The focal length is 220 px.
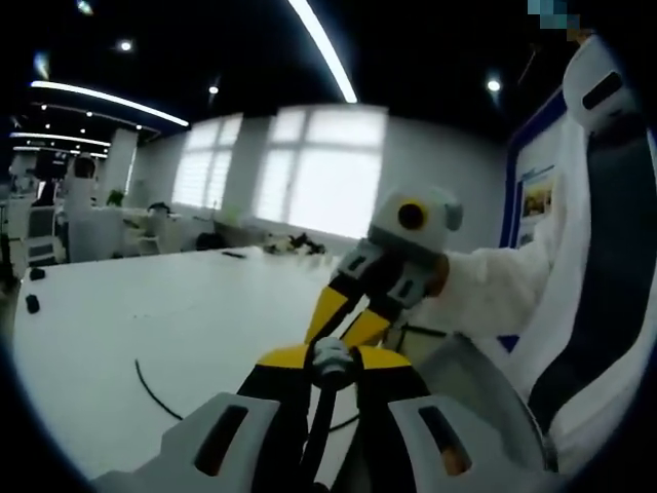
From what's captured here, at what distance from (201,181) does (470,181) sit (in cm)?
396.3

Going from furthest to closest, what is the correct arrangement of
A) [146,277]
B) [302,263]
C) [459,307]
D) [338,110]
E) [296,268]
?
[338,110] > [302,263] > [296,268] > [146,277] > [459,307]

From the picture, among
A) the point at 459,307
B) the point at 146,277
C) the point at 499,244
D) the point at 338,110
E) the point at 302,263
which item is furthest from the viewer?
the point at 338,110

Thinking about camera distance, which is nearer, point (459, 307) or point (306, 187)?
point (459, 307)

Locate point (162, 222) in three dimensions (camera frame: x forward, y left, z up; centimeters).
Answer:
(219.3, 219.6, 33.7)

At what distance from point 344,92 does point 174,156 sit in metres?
3.618

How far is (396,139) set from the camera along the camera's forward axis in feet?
7.433

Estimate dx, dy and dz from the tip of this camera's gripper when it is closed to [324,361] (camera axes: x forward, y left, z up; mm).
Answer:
(-24, 7, 6)

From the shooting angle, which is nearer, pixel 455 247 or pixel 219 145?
pixel 455 247

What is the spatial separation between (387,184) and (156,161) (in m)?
4.924

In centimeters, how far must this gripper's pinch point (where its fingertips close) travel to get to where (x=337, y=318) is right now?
4.0

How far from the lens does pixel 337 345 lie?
0.109 m

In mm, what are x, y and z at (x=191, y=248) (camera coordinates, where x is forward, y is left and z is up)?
(1543, 1165, 2)

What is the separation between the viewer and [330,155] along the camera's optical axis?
99.49 inches

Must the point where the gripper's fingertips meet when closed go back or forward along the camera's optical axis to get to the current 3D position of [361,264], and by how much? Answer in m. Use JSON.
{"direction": "forward", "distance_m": 0.076}

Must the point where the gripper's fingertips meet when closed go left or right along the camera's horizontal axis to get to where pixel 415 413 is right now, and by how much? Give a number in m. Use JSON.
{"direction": "right", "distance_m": 0.022}

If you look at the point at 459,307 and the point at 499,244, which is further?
the point at 499,244

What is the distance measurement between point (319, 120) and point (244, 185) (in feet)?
4.554

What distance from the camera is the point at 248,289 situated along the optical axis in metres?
0.863

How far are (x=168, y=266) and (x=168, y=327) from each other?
1.809ft

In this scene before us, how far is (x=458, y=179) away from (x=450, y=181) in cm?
11.0

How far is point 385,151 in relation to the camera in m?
2.318

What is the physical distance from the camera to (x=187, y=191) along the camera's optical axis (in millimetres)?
3198

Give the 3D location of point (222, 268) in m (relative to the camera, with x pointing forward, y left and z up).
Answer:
(1.031, 0.570, -0.106)

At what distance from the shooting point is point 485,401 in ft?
0.492

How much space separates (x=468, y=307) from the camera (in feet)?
0.812

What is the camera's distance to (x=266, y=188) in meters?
2.785
